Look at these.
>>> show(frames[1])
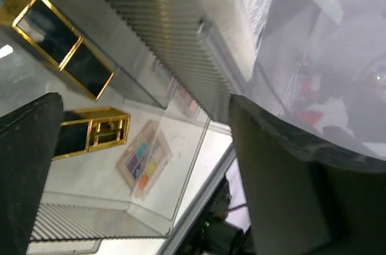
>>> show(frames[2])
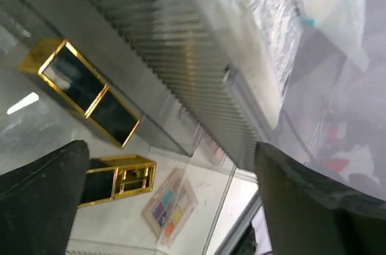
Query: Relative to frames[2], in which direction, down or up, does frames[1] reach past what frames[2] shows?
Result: down
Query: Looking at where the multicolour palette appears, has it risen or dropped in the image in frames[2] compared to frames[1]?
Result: dropped
